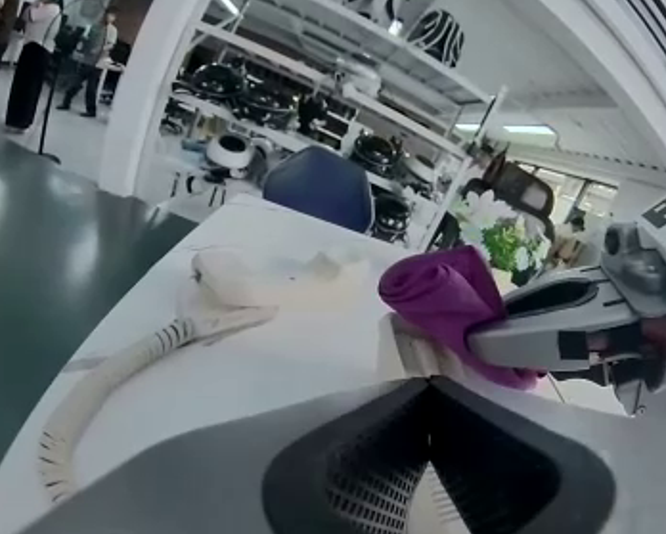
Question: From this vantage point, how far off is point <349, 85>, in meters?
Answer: 1.492 m

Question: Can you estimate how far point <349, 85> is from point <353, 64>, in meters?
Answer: 0.190 m

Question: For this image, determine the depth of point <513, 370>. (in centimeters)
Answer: 16.5 cm

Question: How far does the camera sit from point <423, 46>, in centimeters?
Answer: 140.9 cm

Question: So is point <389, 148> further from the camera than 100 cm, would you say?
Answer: yes

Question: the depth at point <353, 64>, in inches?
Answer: 60.2 in

